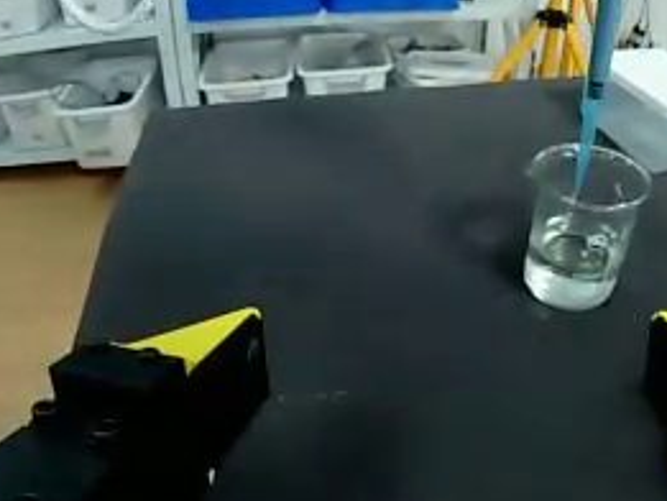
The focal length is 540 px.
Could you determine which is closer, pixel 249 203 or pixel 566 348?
pixel 566 348

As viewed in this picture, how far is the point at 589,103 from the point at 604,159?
0.06 m

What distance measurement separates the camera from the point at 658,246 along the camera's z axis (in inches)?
12.96

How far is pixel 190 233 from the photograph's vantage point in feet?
1.24

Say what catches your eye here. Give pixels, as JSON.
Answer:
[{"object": "beaker", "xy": [583, 231]}]

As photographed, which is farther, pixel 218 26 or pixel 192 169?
pixel 218 26

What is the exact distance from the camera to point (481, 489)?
0.22m

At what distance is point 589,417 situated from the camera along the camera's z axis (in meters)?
0.24

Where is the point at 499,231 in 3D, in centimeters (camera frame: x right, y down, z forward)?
(11.4, -1.2, 36.2)

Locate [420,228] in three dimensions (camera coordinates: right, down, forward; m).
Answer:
(0.060, -0.015, 0.371)

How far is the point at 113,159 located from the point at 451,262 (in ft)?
5.23

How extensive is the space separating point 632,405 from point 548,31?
60.75 inches

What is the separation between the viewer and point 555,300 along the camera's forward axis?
0.30 m

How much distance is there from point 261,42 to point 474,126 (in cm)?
162.4

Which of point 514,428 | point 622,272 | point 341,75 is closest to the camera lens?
point 514,428

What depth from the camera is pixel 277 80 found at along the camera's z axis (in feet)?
5.42

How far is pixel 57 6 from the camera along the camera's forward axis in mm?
1602

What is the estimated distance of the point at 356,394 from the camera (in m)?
0.27
